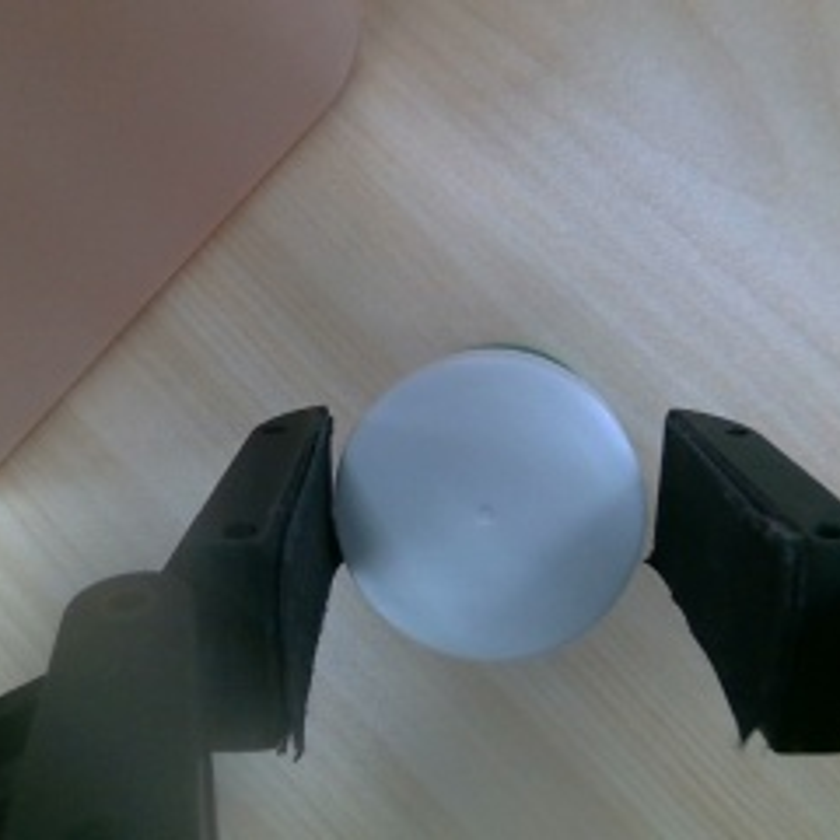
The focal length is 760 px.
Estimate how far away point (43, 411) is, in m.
0.156
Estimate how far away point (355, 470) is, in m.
0.084
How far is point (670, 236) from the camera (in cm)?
14.3
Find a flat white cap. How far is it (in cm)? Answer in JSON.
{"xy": [491, 505], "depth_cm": 8.2}
